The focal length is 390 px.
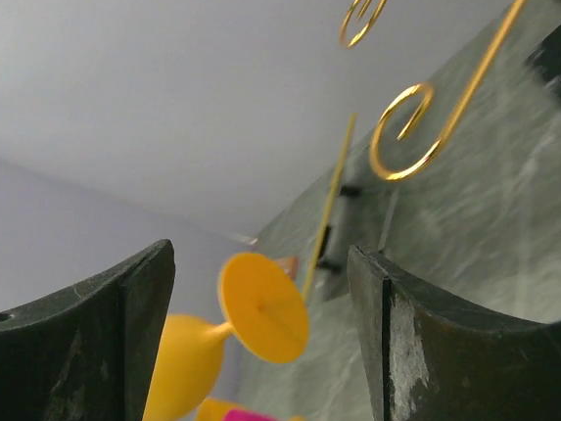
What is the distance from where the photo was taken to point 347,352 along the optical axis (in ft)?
1.984

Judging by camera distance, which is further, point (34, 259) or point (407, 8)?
point (34, 259)

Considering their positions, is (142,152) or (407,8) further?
(142,152)

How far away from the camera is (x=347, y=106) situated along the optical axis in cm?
72.5

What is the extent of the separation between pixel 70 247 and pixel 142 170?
0.239 meters

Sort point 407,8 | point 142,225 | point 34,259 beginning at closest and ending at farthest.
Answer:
point 407,8 < point 34,259 < point 142,225

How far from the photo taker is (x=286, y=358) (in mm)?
233

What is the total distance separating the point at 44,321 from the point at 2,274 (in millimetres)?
887

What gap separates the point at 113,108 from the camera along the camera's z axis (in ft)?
2.470

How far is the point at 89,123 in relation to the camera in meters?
0.791

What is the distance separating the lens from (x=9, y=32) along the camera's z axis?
626mm

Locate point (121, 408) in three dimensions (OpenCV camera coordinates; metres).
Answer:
(-0.042, 0.052, 0.100)

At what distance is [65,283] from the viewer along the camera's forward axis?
832mm

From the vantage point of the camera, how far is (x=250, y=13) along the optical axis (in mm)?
586

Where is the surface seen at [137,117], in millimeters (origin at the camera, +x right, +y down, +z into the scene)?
(-290, -188, 773)

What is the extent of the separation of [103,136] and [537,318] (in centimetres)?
81.6

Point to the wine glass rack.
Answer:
[408,132]
